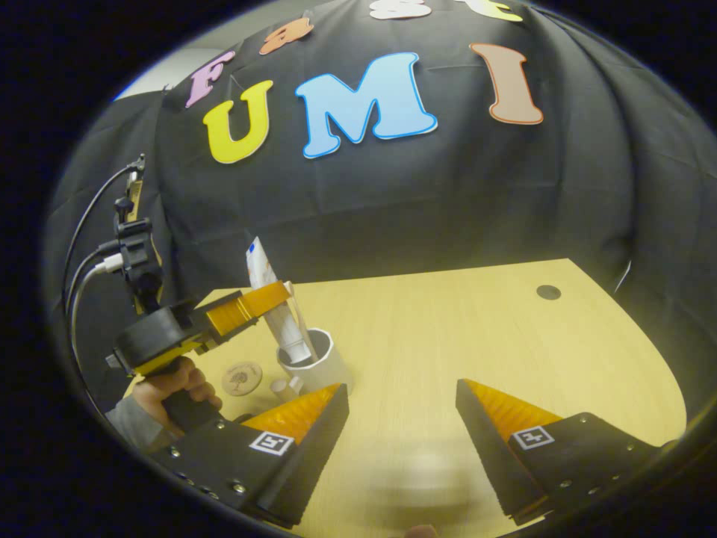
Prompt: What's the distance between the spot at pixel (420, 99) and the cup @ (314, 361)? Measure in millimetres.
Response: 627 mm.

Prompt: Where along the depth axis is the wooden desktop @ (459, 336), counting from the camera? Measure in millimetres.
Response: 361 mm.

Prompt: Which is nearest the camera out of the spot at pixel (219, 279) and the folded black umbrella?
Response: I don't see any folded black umbrella in this image.

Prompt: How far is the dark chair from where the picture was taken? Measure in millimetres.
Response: I can't see the dark chair here.

